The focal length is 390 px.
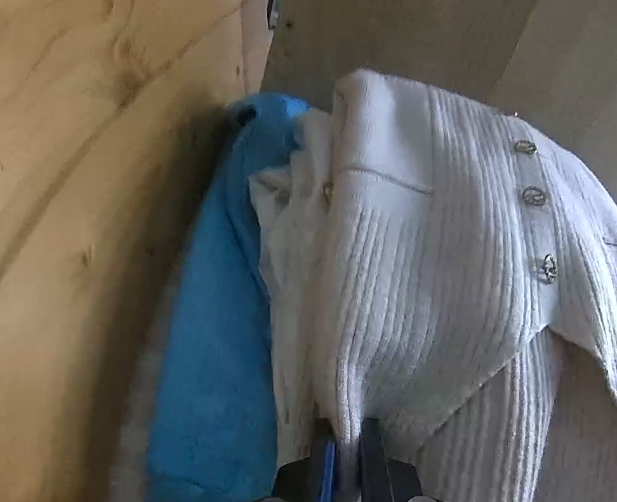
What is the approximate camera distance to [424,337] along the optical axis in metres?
0.122

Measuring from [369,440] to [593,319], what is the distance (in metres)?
0.108

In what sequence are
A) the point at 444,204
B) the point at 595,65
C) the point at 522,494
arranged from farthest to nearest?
the point at 595,65 > the point at 444,204 > the point at 522,494

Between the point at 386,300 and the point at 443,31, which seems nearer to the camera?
the point at 386,300

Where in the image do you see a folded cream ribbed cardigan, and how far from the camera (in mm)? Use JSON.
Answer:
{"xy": [457, 278], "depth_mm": 134}

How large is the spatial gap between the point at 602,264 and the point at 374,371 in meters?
0.126

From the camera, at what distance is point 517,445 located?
0.100 m

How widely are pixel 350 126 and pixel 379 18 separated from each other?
0.414 ft

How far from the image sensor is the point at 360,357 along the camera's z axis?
0.116 m

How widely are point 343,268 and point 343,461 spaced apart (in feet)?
0.204

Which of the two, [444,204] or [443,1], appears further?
[443,1]

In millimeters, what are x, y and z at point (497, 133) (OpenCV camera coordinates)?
(98, -66, 186)

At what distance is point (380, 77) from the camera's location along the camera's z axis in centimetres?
20.2

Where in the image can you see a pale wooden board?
(6, 215)

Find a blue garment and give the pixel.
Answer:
(216, 342)

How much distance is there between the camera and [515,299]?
12.8 cm

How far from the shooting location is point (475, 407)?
112mm

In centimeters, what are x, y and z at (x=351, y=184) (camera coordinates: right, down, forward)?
(1.6, -2.6, 15.2)

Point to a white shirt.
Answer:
(285, 253)

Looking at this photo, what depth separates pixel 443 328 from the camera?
125 millimetres

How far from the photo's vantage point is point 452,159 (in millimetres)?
167
